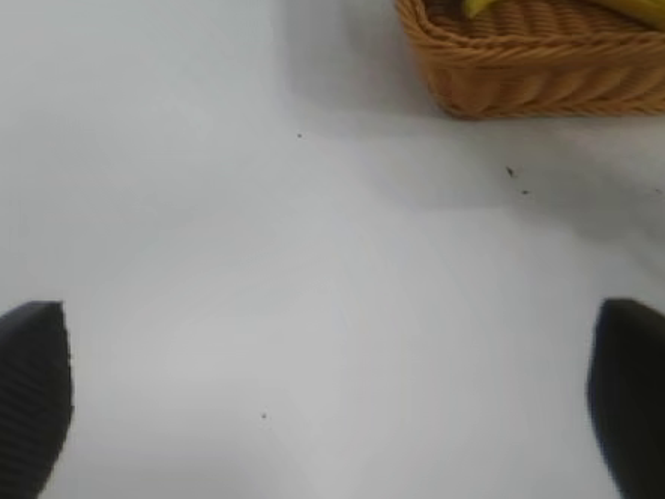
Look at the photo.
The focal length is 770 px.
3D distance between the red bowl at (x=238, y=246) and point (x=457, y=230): Red bowl not found.
pixel of the basket: (x=574, y=78)
bare white table position in the image: (x=195, y=154)
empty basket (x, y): Not in the image.
